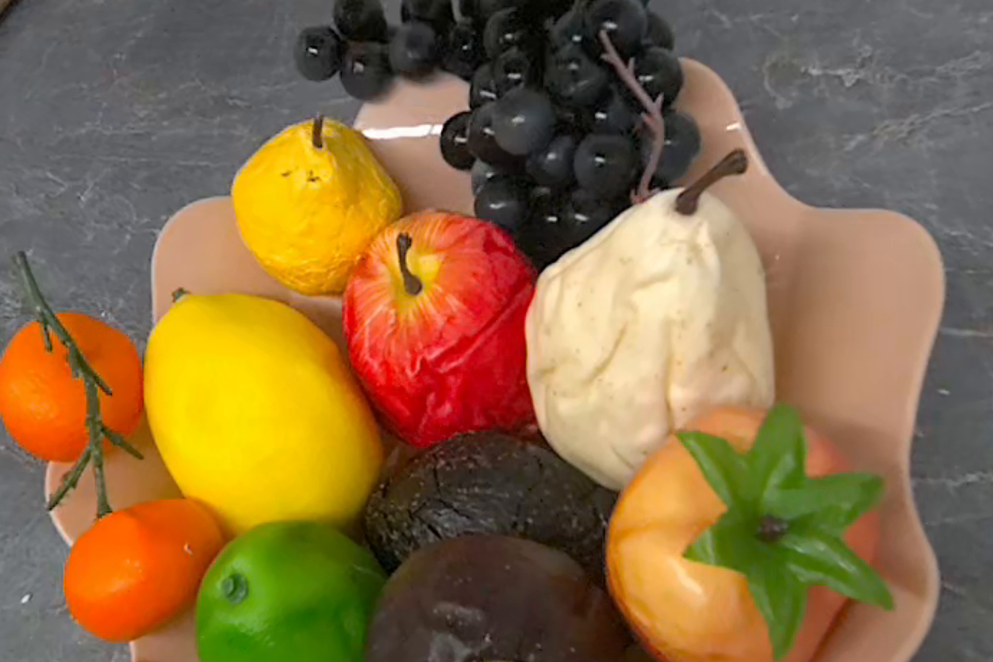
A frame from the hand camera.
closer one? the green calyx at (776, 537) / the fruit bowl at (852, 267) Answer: The green calyx is closer to the camera.
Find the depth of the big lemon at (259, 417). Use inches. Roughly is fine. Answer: 11 in.
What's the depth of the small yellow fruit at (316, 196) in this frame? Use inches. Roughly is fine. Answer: Maybe 12 in.
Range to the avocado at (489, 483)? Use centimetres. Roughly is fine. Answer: 26 cm or so.
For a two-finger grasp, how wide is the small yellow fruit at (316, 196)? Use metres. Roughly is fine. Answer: About 0.05 m.
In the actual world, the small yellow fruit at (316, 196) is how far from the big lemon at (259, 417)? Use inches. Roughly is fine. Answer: It's about 3 in.
